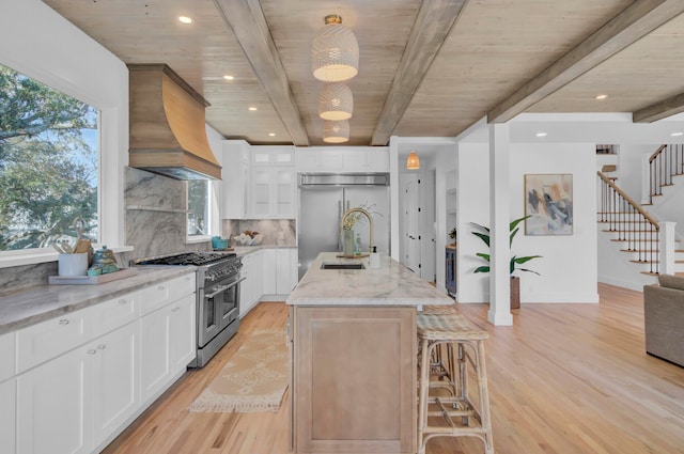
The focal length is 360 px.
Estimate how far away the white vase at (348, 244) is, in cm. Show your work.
Endpoints: (348, 228), (348, 257)
True size ≈ 28.0 cm
Size in the image = 257 - 228 = 29 px
Distance from the camera = focal length · true size / size in the image = 360 · 28.0 / 29 = 347.6 cm
